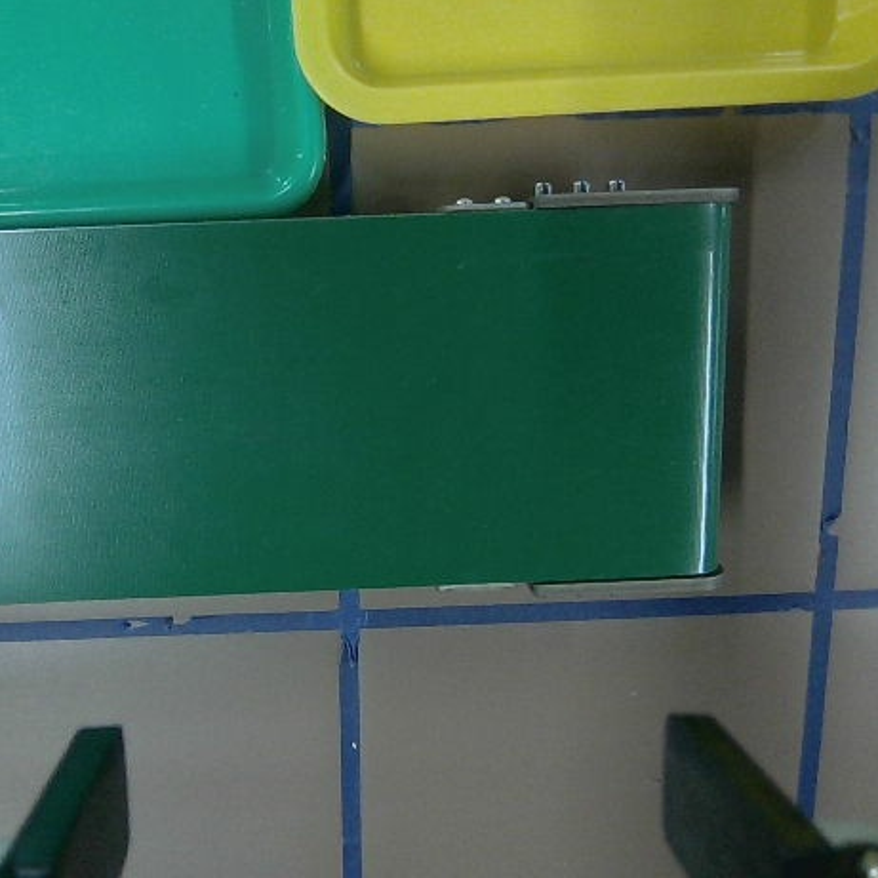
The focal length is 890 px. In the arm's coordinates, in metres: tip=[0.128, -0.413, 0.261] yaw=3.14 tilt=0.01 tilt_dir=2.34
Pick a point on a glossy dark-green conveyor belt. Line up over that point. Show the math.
Glossy dark-green conveyor belt: pixel (322, 402)
Spot straight below the gripper: (350, 505)
Gap right in the image ≈ -0.010 m
Gap up in the image ≈ 0.042 m
Image right, in the arm's axes = (cos(yaw), sin(yaw)) = (cos(3.14), sin(3.14)) = (-1.000, 0.002)
Image up, in the arm's axes = (-sin(yaw), cos(yaw)) = (-0.002, -1.000)
Move = gap right × image right + gap up × image up = -0.010 × (-1.000, 0.002) + 0.042 × (-0.002, -1.000) = (0.010, -0.042) m
Goal = tip + move = (0.128, -0.413) + (0.010, -0.042) = (0.138, -0.455) m
Distance to move = √(0.010² + (-0.042)²) = 0.043 m
Lined up already (within 0.02 m)? 0.043 ≥ 0.02, so no
